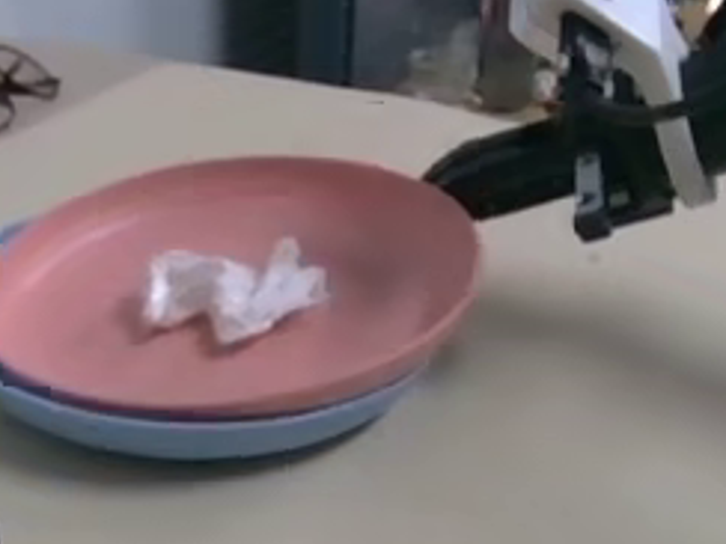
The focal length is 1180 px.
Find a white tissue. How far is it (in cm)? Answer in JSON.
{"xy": [239, 298], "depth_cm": 46.0}
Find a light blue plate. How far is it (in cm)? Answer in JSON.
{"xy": [191, 441], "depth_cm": 37.8}
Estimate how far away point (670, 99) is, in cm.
41.6
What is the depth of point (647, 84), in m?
0.418
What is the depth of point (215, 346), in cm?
44.0
